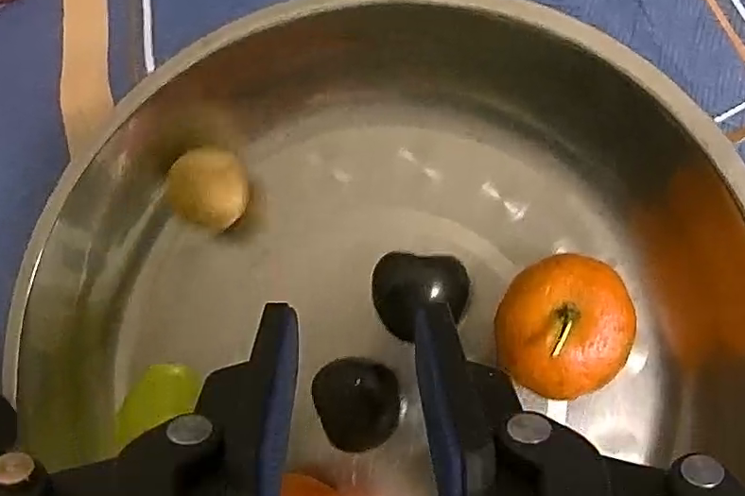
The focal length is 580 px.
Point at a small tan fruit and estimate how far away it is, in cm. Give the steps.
Location: (208, 190)
Opposite edges: (168, 169), (251, 206)
Apparent size = √((251 − 168)² + (206 − 169)²) = 91 px
Real size ≈ 2.9 cm
Depth = focal length × real size / apparent size = 580 × 2.9 / 91 = 18.5 cm
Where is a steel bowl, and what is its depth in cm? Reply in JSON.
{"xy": [706, 133], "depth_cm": 12.4}
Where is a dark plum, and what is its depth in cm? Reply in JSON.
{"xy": [356, 402], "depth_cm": 14.0}
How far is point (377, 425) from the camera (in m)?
0.138
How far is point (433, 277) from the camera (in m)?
0.145
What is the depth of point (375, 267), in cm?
15.6
